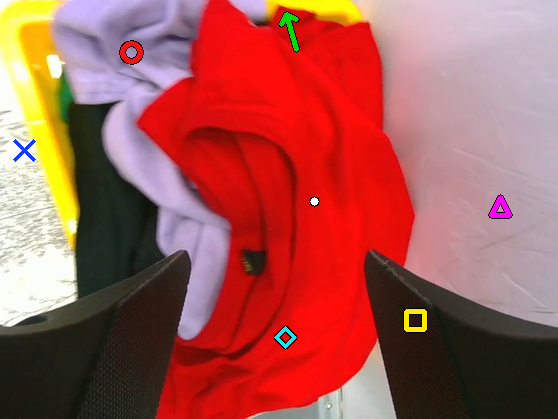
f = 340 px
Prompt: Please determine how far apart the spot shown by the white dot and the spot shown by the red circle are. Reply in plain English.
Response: 6.0 inches

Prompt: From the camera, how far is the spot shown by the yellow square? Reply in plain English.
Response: 3.7 inches.

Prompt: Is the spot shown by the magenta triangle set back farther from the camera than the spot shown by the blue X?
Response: no

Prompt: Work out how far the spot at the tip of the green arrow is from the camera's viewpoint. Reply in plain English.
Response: It's 9.4 inches away.

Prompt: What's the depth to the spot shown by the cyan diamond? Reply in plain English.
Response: The depth is 9.2 inches.

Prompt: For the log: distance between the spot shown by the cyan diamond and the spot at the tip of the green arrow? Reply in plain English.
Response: About 8.8 inches.

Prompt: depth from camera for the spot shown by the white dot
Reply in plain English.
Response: Somewhere near 8.6 inches.

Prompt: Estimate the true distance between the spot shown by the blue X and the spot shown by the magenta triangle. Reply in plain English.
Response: Approximately 13.2 inches.

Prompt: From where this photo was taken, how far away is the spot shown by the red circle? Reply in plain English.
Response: About 8.6 inches.

